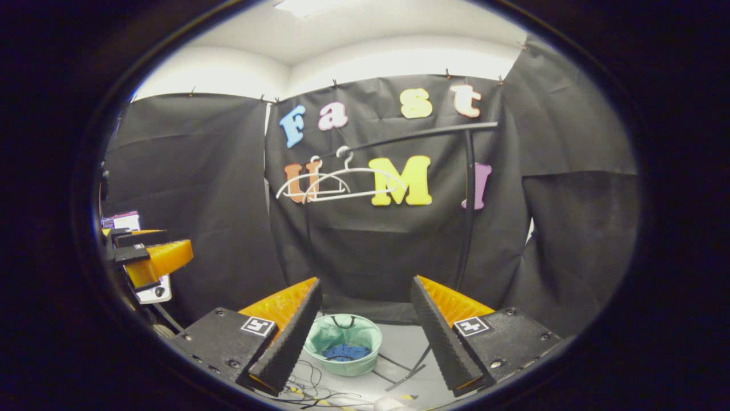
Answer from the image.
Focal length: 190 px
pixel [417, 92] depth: 0.90 metres
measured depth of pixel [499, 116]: 0.75 metres
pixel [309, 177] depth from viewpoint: 1.18 metres
